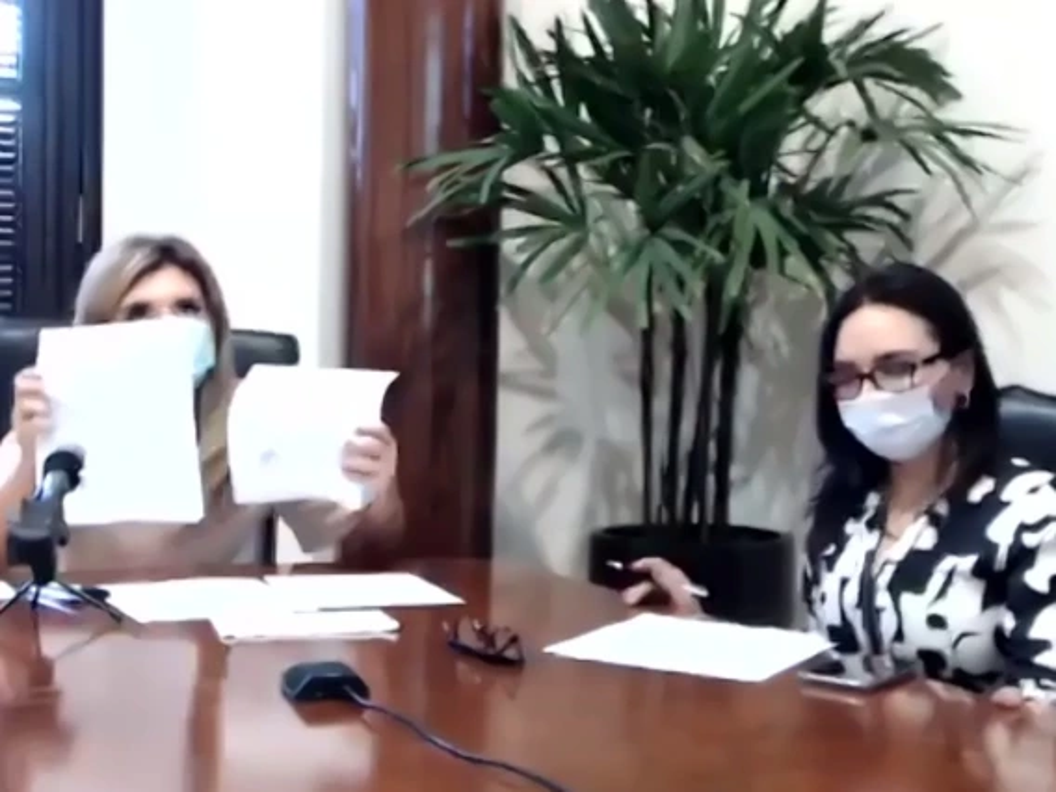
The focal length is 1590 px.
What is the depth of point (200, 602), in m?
1.912
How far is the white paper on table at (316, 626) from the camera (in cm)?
176.0
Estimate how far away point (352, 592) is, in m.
1.981
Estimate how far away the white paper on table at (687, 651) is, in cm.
169.5
